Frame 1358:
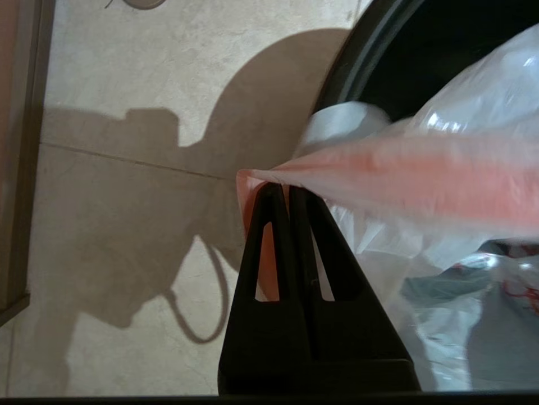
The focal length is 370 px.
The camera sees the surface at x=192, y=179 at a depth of 396 millimetres.
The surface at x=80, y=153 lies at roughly 380 millimetres from the camera.
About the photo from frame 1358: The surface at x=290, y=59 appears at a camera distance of 390 millimetres.
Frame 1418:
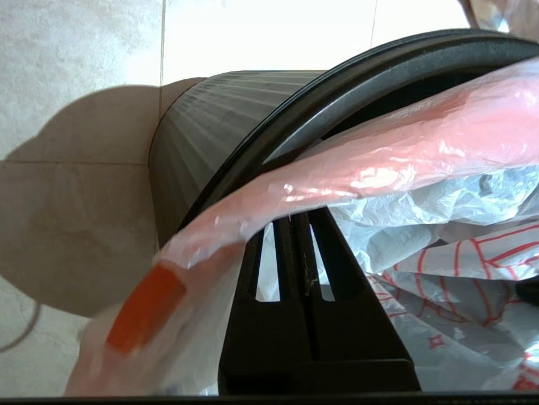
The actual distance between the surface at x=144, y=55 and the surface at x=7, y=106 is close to 146 millimetres.
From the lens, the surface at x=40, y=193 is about 370 millimetres away.
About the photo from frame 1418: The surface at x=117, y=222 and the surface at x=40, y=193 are 84 millimetres apart.
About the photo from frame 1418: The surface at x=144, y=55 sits 397 millimetres from the camera.
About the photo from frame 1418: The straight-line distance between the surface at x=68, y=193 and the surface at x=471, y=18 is 688 millimetres.
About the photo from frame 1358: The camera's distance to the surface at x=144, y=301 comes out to 409 millimetres.
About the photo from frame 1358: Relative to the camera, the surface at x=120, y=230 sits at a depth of 396 millimetres.
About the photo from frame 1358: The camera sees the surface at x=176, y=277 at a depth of 409 millimetres.
